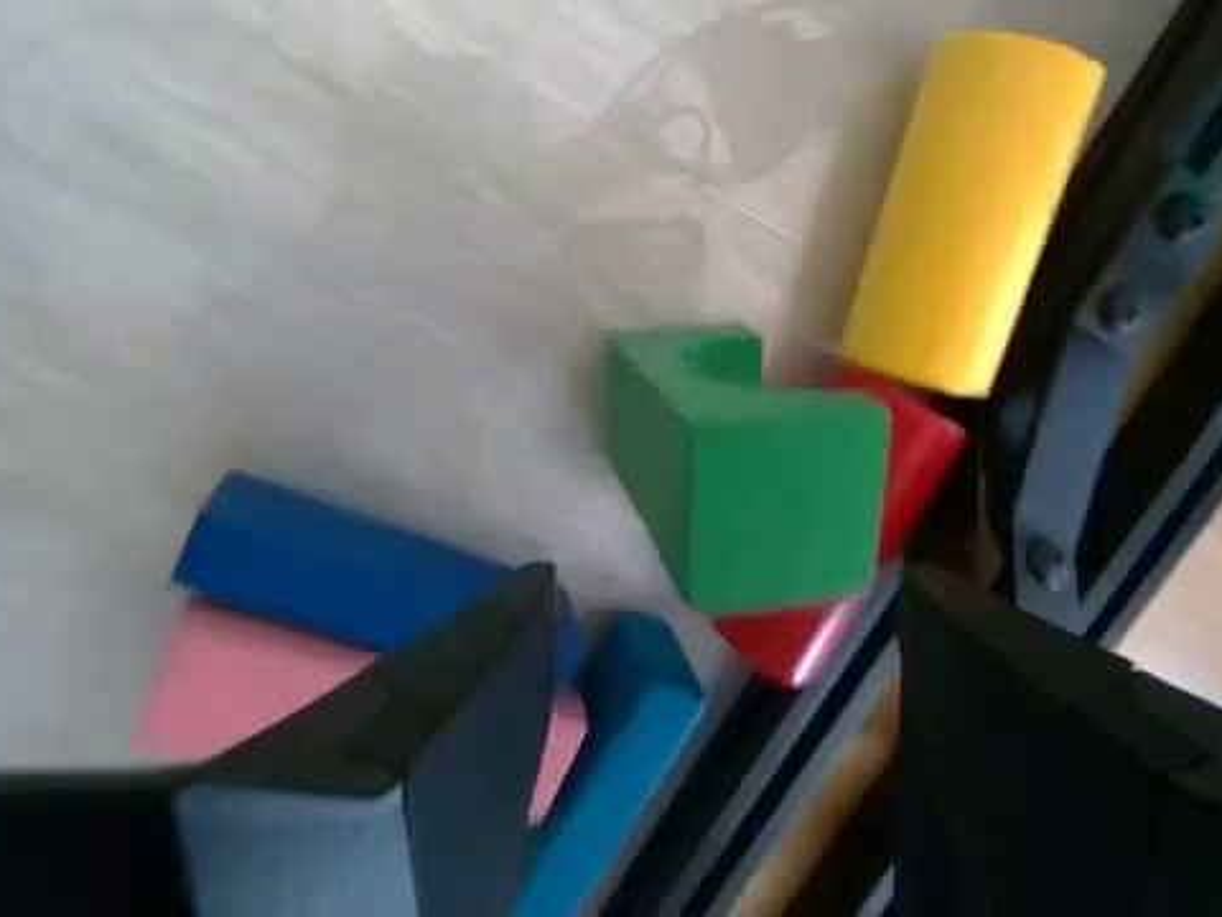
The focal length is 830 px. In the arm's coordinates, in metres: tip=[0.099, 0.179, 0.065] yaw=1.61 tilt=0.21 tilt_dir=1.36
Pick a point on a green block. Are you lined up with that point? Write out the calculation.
Green block: at (747, 459)
Spot straight below the gripper: (699, 524)
Error right in the picture ≈ 0.007 m
Error up in the picture ≈ 0.010 m
Picture right, in the arm's axes = (cos(yaw), sin(yaw)) = (cos(1.61), sin(1.61)) = (-0.039, 0.999)
Picture up, in the arm's axes = (-sin(yaw), cos(yaw)) = (-0.999, -0.039)
Move = error right · picture right + error up · picture up = 0.007 · (-0.039, 0.999) + 0.010 · (-0.999, -0.039) = (-0.010, 0.007) m
Goal = tip + move = (0.099, 0.179) + (-0.010, 0.007) = (0.089, 0.186) m
Length of the move = √((-0.010)² + 0.007²) = 0.012 m
Lined up (within 0.02 m)? 0.012 < 0.02, so yes
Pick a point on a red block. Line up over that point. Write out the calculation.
Red block: at (787, 640)
Spot straight below the gripper: (699, 524)
Error right in the picture ≈ 0.025 m
Error up in the picture ≈ -0.041 m
Picture right, in the arm's axes = (cos(yaw), sin(yaw)) = (cos(1.61), sin(1.61)) = (-0.039, 0.999)
Picture up, in the arm's axes = (-sin(yaw), cos(yaw)) = (-0.999, -0.039)
Move = error right · picture right + error up · picture up = 0.025 · (-0.039, 0.999) + (-0.041) · (-0.999, -0.039) = (0.040, 0.027) m
Goal = tip + move = (0.099, 0.179) + (0.040, 0.027) = (0.139, 0.206) m
Length of the move = √(0.040² + 0.027²) = 0.048 m
Lined up to begin with (within 0.02 m)? 0.048 ≥ 0.02, so no
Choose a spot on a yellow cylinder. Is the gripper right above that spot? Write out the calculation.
Yellow cylinder: at (1006, 87)
Spot straight below the gripper: (699, 524)
Error right in the picture ≈ 0.065 m
Error up in the picture ≈ 0.062 m
Picture right, in the arm's axes = (cos(yaw), sin(yaw)) = (cos(1.61), sin(1.61)) = (-0.039, 0.999)
Picture up, in the arm's axes = (-sin(yaw), cos(yaw)) = (-0.999, -0.039)
Move = error right · picture right + error up · picture up = 0.065 · (-0.039, 0.999) + 0.062 · (-0.999, -0.039) = (-0.064, 0.063) m
Goal = tip + move = (0.099, 0.179) + (-0.064, 0.063) = (0.035, 0.242) m
Length of the move = √((-0.064)² + 0.063²) = 0.090 m
Lined up (within 0.02 m)? 0.090 ≥ 0.02, so no
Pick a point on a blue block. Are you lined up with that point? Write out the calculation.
Blue block: at (316, 569)
Spot straight below the gripper: (699, 524)
Error right in the picture ≈ -0.062 m
Error up in the picture ≈ -0.016 m
Picture right, in the arm's axes = (cos(yaw), sin(yaw)) = (cos(1.61), sin(1.61)) = (-0.039, 0.999)
Picture up, in the arm's axes = (-sin(yaw), cos(yaw)) = (-0.999, -0.039)
Move = error right · picture right + error up · picture up = -0.062 · (-0.039, 0.999) + (-0.016) · (-0.999, -0.039) = (0.018, -0.061) m
Goal = tip + move = (0.099, 0.179) + (0.018, -0.061) = (0.117, 0.118) m
Length of the move = √(0.018² + (-0.061)²) = 0.064 m
Lined up (within 0.02 m)? 0.064 ≥ 0.02, so no
